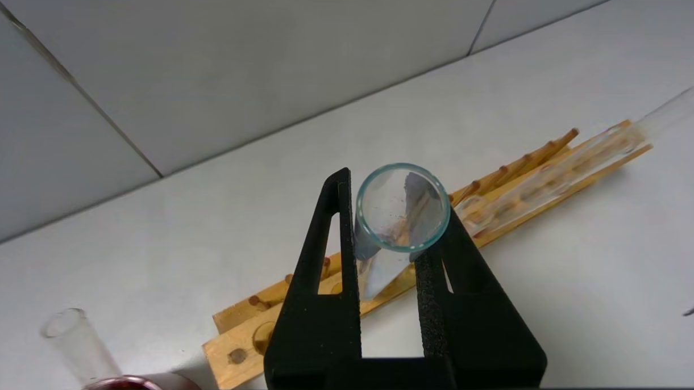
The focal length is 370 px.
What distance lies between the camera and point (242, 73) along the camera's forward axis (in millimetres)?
308

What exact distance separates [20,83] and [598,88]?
0.577 m

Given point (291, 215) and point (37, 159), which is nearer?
point (37, 159)

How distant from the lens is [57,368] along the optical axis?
0.315 metres

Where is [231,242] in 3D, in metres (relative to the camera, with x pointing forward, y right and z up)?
(0.363, -0.114, -0.047)

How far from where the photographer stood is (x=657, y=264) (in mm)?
376

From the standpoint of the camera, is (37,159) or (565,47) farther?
(565,47)

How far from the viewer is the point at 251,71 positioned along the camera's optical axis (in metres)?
0.311

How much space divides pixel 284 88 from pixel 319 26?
69 millimetres

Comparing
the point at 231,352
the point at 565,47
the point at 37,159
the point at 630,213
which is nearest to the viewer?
the point at 231,352

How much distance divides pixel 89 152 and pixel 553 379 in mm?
449

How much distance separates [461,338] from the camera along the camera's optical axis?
7.1 cm

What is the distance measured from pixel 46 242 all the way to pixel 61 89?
0.189 metres

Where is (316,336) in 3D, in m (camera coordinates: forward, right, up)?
(0.073, -0.006, -0.028)

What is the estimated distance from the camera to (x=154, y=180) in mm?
376

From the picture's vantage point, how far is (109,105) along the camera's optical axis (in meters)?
0.271

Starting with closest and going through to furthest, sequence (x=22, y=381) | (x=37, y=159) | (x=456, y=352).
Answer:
(x=456, y=352) → (x=37, y=159) → (x=22, y=381)

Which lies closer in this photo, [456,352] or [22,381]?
[456,352]

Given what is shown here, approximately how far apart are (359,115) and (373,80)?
0.042 metres

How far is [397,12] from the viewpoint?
0.335 meters

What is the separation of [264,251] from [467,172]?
0.233 meters

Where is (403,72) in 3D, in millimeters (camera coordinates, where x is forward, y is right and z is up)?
(426, 66, 143)

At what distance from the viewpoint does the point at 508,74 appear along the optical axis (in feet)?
1.511
